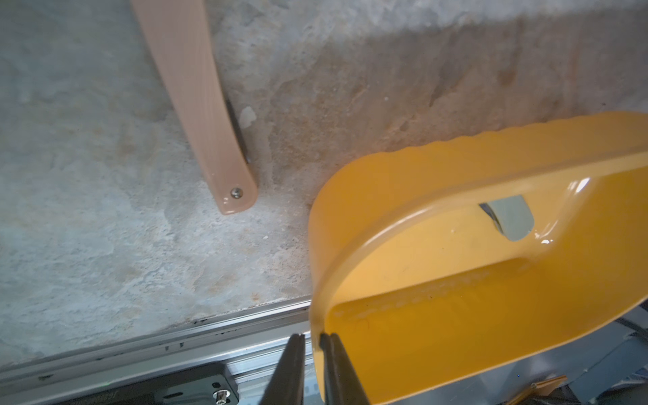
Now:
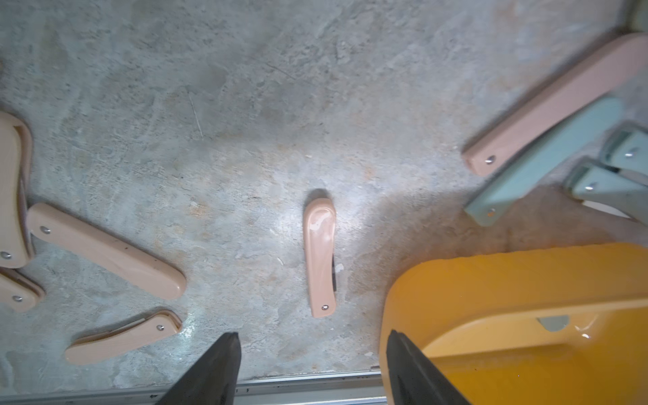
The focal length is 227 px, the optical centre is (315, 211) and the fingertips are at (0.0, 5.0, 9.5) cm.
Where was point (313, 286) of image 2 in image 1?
[197, 147]
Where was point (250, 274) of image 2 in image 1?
[75, 142]
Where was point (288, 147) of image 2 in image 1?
out of view
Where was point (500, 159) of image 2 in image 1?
out of view
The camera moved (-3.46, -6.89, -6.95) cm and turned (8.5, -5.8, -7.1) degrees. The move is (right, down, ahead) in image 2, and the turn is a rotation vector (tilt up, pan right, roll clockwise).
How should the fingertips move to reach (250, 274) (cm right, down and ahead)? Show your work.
Match in image 1: (75, 142)
Lens distortion: small
With the camera's turn undone = (75, 142) rotated by (-8.5, 5.8, 7.1) degrees = (134, 158)
Parallax in x = 134 - 250 = -116 px
Pixels from centre = 134 - 315 = -181 px
Depth = (focal length * move right - pixels from centre * move ahead) / parallax = (227 * (-3.46) - (-181) * (-6.95)) / (-116) = (-785.42 - 1257.95) / (-116) = -2043.37 / (-116) = 17.6 cm
Right of the camera: about -5.1 cm
Down from the camera: about 4.5 cm
Offset = (right, down, depth) - fingertips = (-5.1, 4.5, 17.6) - (0.0, 5.0, 9.5) = (-5.1, -0.5, 8.1) cm
Between the fingers? no
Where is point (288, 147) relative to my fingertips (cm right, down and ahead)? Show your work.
Match in image 1: out of view, so can't triangulate
Depth: about 13.8 cm
Right of the camera: about -1.7 cm
Down from the camera: about -3.7 cm
Offset = (right, down, depth) - fingertips = (-1.7, -3.7, 13.8) - (0.0, 5.0, 9.5) = (-1.7, -8.7, 4.3) cm
Between the fingers? no
